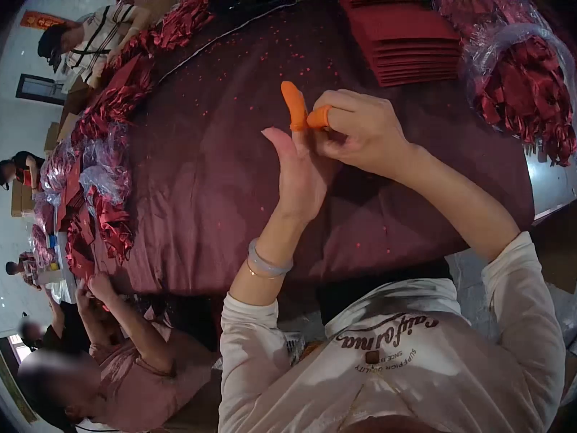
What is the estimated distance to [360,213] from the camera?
0.296 metres

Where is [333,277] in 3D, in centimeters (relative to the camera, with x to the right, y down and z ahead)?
(6.8, 9.2, 32.0)

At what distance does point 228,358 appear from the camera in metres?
0.255

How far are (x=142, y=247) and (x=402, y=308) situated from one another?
614 mm

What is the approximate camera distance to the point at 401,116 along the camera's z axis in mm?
269

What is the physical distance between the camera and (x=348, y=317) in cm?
45.8

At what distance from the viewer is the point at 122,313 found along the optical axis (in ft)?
1.558

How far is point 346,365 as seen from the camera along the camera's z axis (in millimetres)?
224

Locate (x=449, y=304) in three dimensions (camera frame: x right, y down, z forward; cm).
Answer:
(32.7, 17.5, 33.2)

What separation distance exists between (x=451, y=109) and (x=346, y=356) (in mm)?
388

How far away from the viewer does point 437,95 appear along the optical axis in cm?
25.1

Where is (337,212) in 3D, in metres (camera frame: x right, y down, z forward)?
(0.067, -0.006, 0.300)

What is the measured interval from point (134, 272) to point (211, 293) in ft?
0.943

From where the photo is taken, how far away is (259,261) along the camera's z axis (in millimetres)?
285

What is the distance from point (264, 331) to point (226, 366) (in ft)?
0.265

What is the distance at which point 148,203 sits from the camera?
45.8 centimetres

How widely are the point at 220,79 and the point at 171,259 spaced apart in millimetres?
392
